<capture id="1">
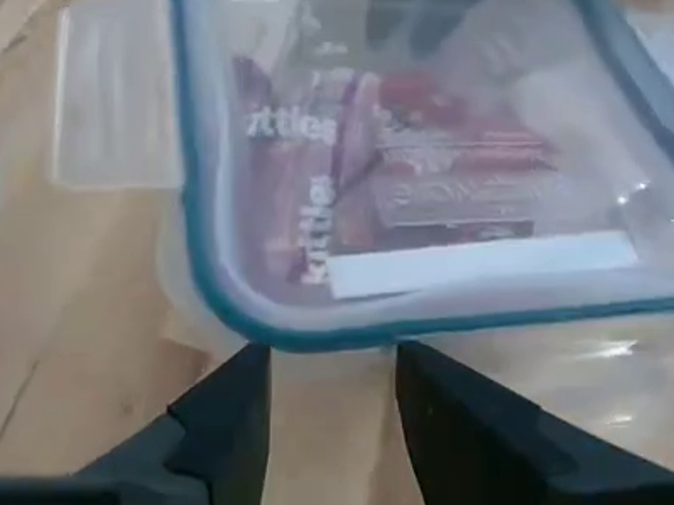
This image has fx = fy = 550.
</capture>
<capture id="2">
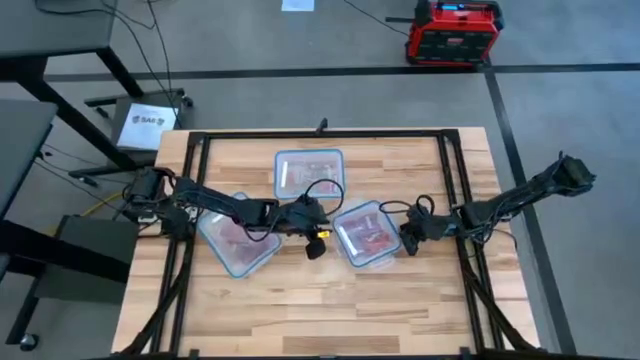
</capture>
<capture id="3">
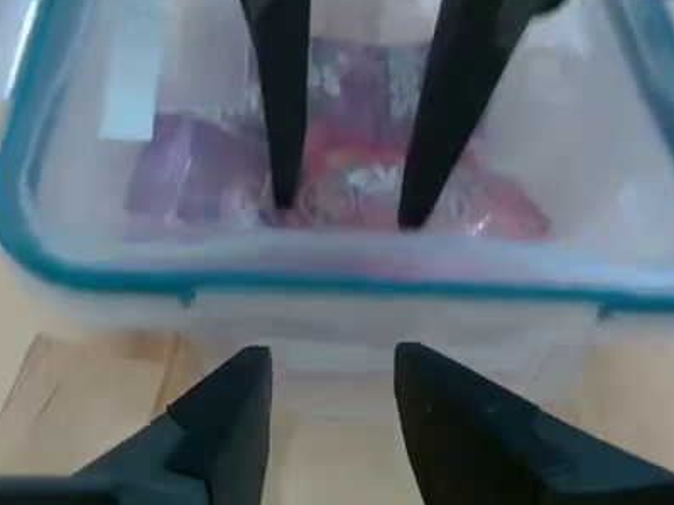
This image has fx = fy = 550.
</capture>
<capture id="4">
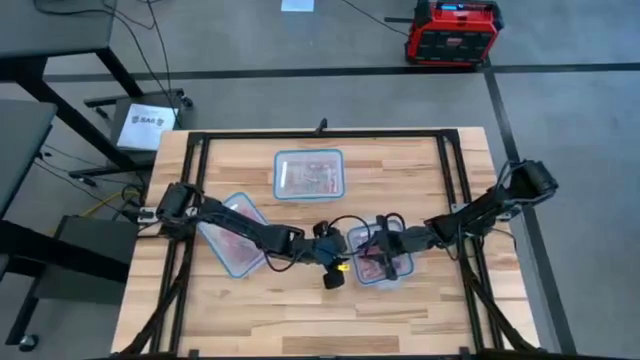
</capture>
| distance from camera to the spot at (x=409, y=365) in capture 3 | 9.8 cm |
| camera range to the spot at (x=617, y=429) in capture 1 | 21.3 cm |
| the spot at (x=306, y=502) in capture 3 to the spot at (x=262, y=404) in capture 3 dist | 8.5 cm |
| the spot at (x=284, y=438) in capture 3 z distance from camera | 16.3 cm |
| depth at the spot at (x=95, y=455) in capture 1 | 17.1 cm |
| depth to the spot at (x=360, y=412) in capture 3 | 17.0 cm |
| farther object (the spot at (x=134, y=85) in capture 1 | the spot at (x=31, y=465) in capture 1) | the spot at (x=134, y=85) in capture 1 |
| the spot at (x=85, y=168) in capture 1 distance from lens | 23.4 cm |
